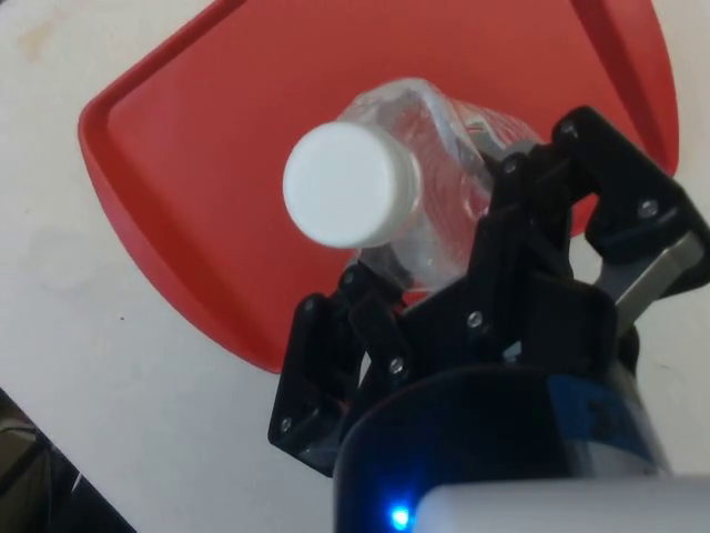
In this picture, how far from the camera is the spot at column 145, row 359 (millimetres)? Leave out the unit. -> 596
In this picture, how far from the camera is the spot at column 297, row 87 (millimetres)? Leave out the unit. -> 465
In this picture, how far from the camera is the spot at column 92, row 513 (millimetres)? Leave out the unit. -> 1173
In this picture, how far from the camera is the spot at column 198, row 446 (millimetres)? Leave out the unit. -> 631
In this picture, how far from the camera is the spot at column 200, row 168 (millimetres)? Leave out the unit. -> 504
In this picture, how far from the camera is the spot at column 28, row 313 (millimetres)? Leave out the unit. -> 594
